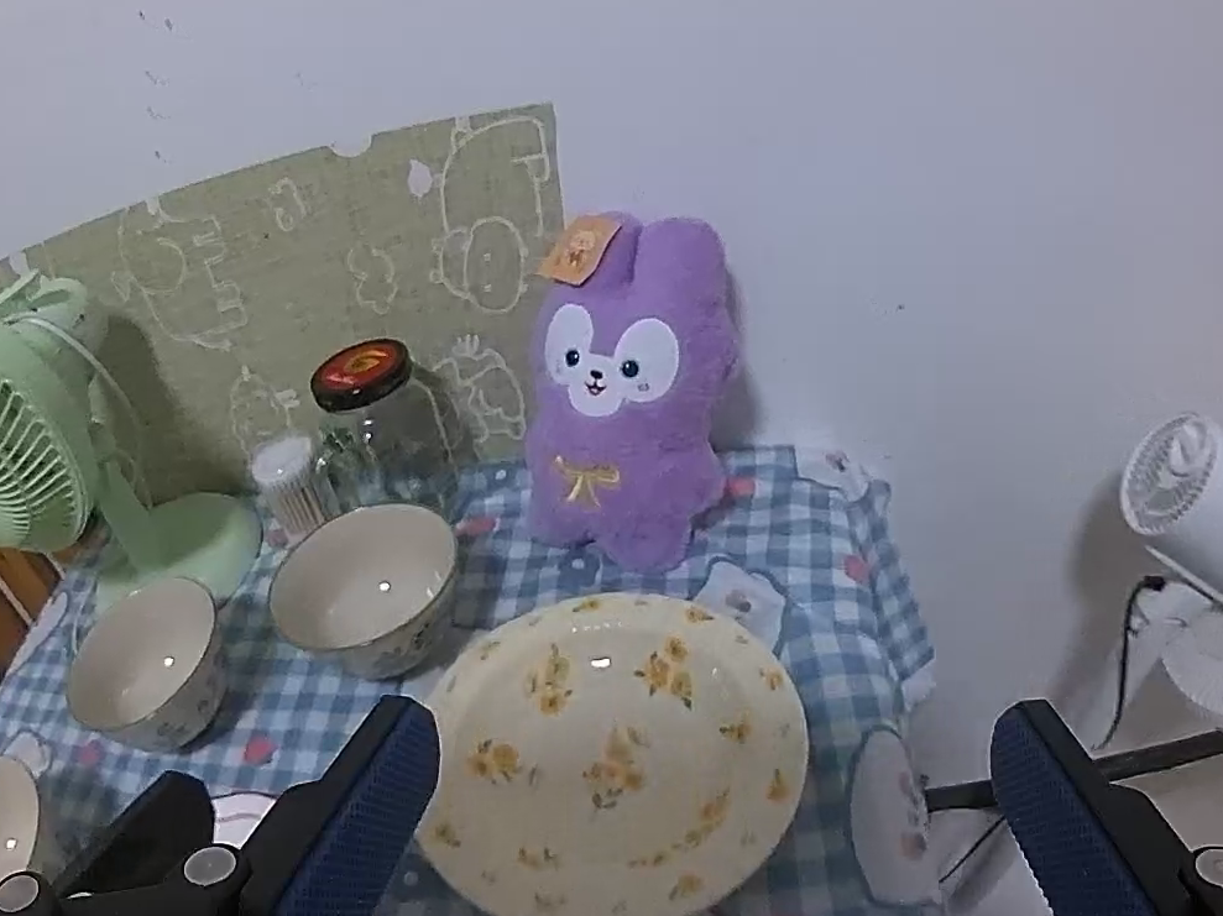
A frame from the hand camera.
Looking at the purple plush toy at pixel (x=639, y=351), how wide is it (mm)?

approx. 114 mm

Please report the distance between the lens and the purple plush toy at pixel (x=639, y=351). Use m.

approx. 0.443 m

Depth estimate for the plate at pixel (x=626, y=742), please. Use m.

approx. 0.395 m

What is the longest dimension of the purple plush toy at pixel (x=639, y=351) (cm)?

approx. 21.5 cm

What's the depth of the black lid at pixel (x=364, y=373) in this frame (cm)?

approx. 45.7 cm

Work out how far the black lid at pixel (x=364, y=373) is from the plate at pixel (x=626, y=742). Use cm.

approx. 28.7 cm

